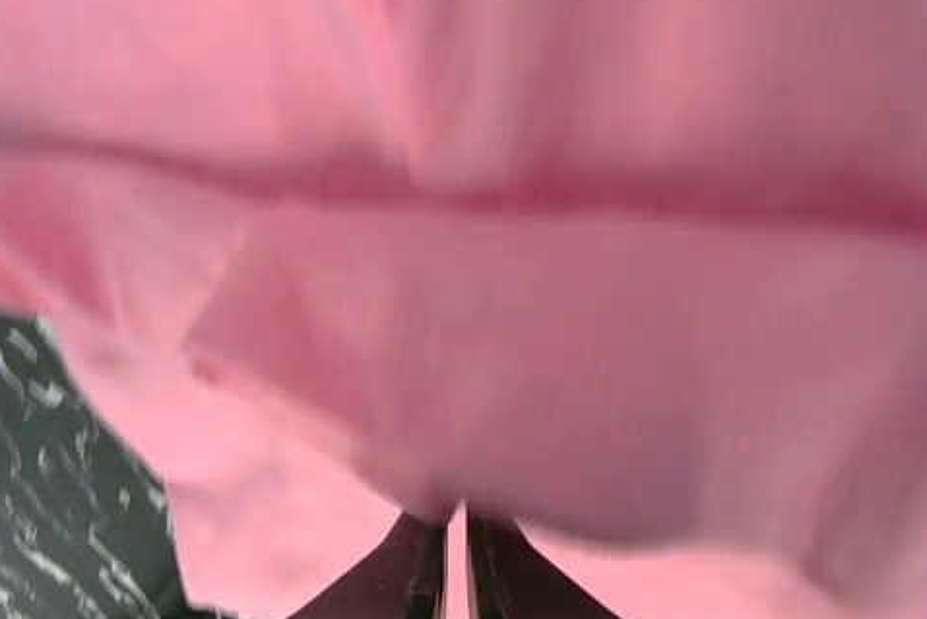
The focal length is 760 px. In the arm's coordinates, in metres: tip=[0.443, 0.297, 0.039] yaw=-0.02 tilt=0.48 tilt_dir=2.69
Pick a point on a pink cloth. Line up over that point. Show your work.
Pink cloth: at (646, 239)
Going straight down, the gripper lands at: (503, 422)
Gap right in the image: about 0.027 m
Gap up in the image: about 0.056 m
Image right, in the arm's axes = (cos(yaw), sin(yaw)) = (cos(-0.02), sin(-0.02)) = (1.000, -0.020)
Image up, in the arm's axes = (-sin(yaw), cos(yaw)) = (0.020, 1.000)
Move = gap right * image right + gap up * image up = 0.027 * (1.000, -0.020) + 0.056 * (0.020, 1.000) = (0.028, 0.055) m
Goal = tip + move = (0.443, 0.297) + (0.028, 0.055) = (0.471, 0.352) m
Distance to move = sqrt(0.028^2 + 0.055^2) = 0.062 m
Lined up to begin with (within 0.02 m)? 0.062 >= 0.02, so no
